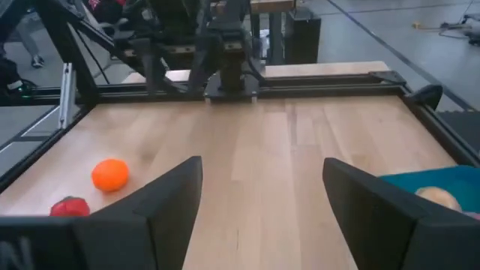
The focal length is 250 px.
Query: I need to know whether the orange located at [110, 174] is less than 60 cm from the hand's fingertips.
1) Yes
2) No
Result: 1
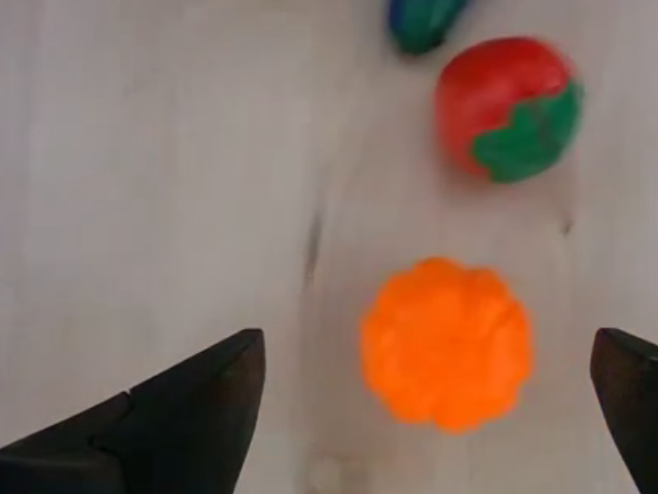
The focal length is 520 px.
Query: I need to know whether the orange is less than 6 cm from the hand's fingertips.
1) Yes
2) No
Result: 1
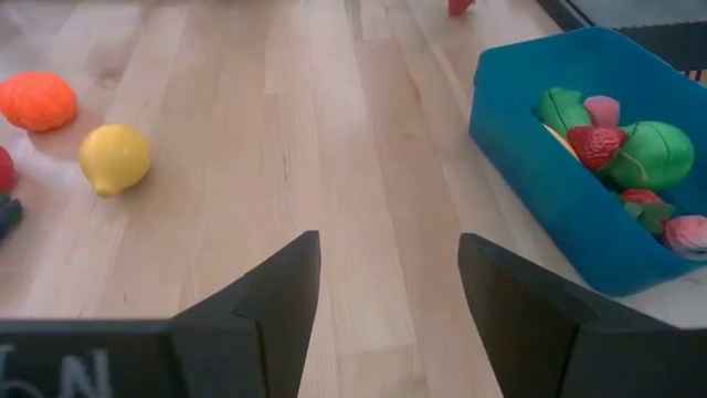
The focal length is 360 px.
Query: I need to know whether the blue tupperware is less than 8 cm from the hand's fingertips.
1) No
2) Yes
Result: 1
